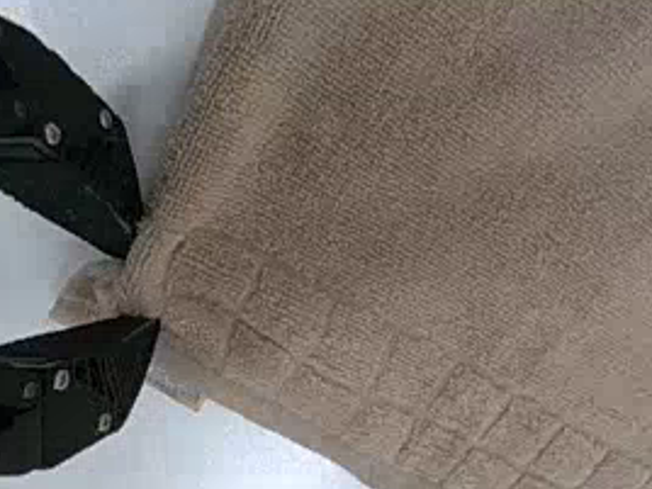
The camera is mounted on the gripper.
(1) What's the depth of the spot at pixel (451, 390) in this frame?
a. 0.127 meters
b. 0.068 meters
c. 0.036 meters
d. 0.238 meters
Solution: d
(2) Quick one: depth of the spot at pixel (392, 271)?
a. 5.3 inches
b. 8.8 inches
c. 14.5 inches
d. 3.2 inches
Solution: b
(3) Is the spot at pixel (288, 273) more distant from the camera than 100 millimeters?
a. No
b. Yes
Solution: b
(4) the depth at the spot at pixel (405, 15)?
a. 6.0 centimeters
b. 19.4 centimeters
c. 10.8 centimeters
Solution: b
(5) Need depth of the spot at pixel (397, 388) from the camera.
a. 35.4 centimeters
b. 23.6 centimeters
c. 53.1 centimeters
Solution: b
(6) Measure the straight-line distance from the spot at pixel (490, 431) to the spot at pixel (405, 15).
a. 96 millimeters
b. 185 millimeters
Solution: b
